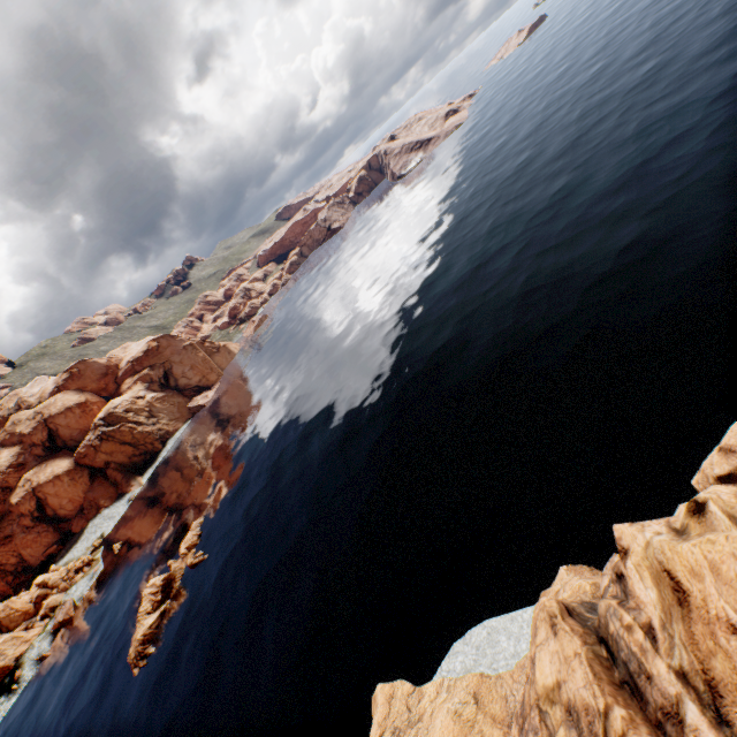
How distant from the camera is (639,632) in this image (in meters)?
7.94

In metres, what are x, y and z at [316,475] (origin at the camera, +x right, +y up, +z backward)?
(-5.91, -12.01, -41.53)

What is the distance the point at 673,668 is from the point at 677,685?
29cm

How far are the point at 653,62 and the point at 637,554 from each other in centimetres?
7950

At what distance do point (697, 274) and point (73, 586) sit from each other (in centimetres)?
9724

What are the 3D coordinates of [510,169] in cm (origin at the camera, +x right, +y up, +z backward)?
(2533, 3538, -6562)

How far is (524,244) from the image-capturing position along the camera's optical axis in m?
45.4

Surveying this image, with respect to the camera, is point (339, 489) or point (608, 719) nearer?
point (608, 719)

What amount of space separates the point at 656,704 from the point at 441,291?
4794 centimetres

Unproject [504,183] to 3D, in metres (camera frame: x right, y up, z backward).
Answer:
(23.36, 31.65, -63.09)

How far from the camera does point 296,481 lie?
43219 millimetres

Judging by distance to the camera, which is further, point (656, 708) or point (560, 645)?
point (560, 645)

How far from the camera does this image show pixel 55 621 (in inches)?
2290

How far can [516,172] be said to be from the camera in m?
63.1

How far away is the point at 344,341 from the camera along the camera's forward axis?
62.5 m

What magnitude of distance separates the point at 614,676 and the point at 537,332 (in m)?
29.1

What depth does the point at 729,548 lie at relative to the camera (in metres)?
6.43

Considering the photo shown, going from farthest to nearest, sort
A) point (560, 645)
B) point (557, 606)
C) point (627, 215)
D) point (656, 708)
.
point (627, 215), point (557, 606), point (560, 645), point (656, 708)

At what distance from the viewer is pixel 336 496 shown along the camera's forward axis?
36625 millimetres

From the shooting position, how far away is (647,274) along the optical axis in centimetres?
2988

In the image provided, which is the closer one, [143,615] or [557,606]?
[557,606]

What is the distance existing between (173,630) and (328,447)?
25086mm

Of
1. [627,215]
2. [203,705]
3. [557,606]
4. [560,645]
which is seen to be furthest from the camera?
[627,215]
